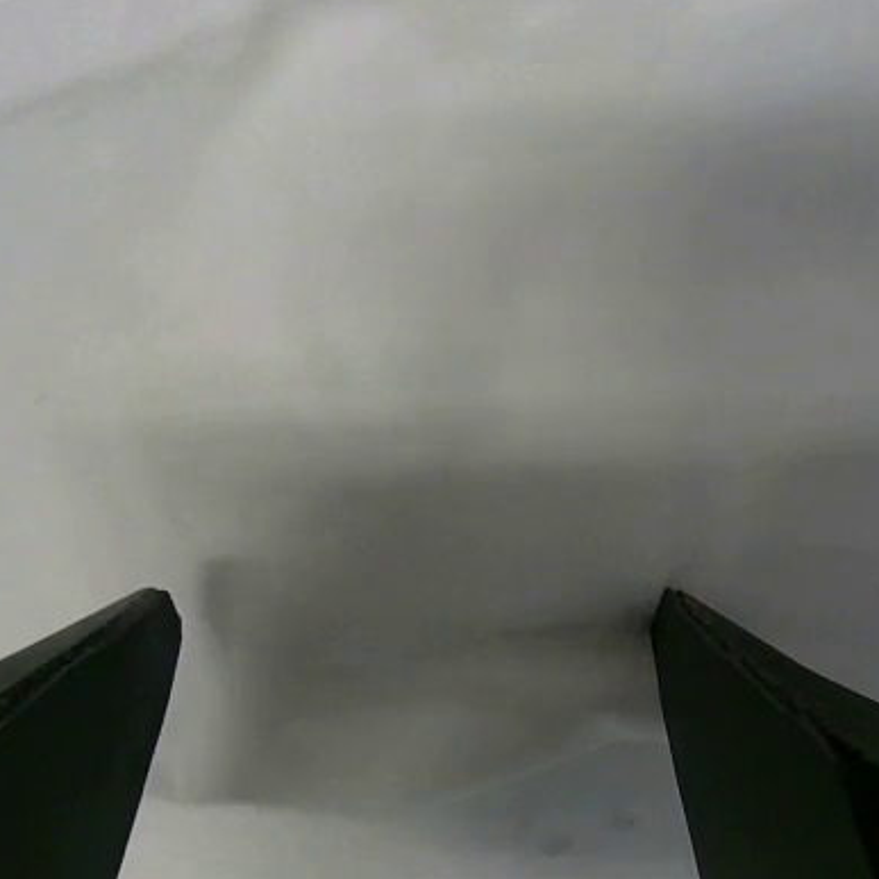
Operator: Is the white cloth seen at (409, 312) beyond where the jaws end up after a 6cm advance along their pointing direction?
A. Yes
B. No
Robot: B
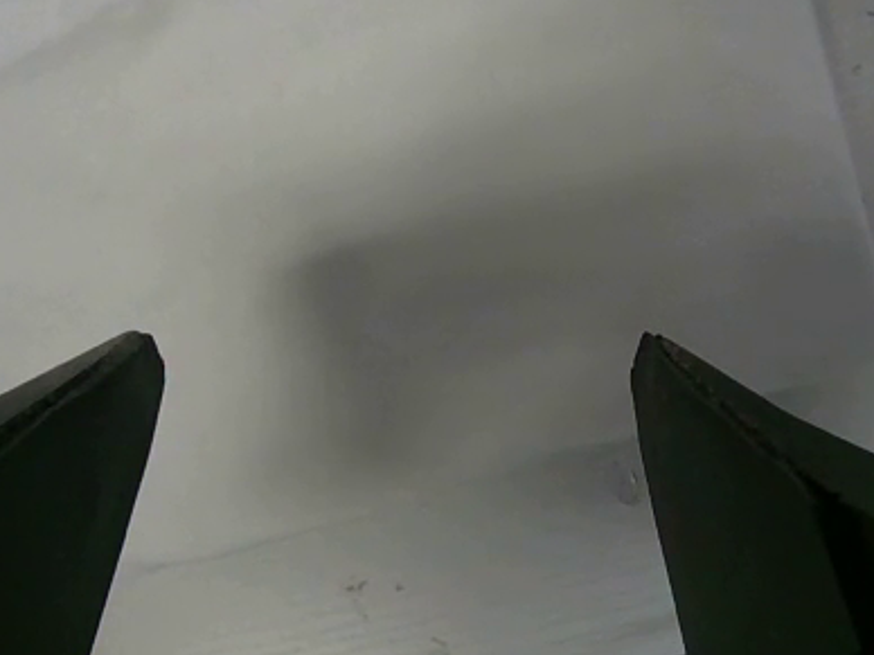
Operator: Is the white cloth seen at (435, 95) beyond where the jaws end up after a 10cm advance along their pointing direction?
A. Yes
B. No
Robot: B
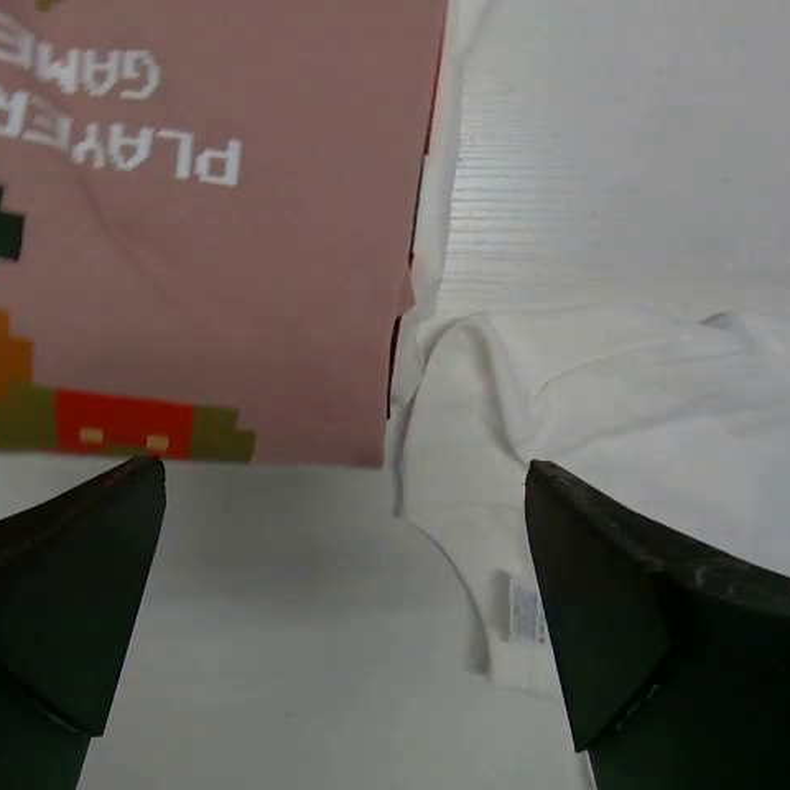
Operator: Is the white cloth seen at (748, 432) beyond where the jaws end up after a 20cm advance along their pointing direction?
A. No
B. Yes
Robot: A
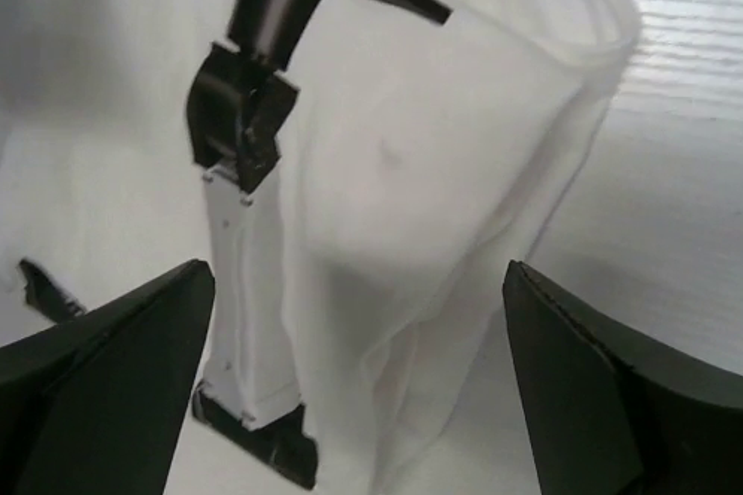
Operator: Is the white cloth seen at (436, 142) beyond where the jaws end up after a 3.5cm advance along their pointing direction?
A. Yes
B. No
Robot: A
